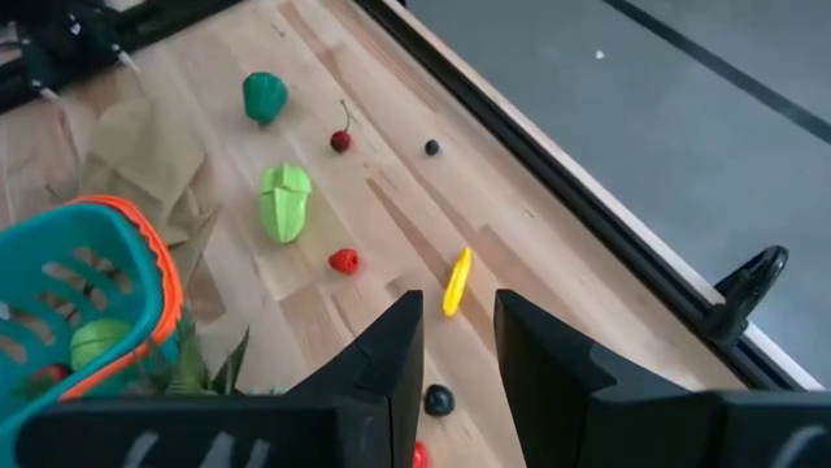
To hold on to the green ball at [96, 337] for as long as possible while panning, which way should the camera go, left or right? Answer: left
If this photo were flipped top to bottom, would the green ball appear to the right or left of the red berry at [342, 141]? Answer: left
